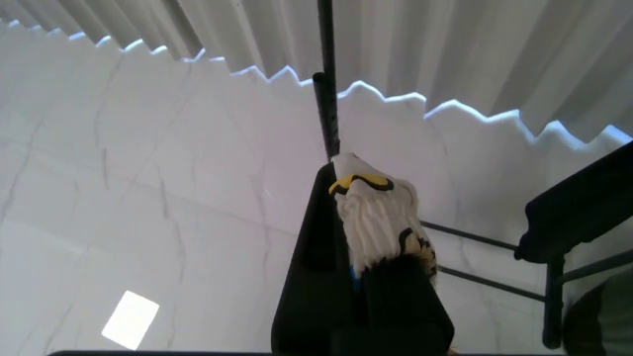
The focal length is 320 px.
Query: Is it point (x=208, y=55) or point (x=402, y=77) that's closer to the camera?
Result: point (x=402, y=77)
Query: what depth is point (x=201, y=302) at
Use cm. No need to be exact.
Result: about 107 centimeters
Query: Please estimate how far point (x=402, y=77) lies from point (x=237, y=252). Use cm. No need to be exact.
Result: about 92 centimeters
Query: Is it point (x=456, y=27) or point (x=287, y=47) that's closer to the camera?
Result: point (x=456, y=27)
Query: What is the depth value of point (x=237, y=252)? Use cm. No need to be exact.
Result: about 115 centimeters
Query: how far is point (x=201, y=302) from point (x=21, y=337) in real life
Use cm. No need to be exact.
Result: about 60 centimeters
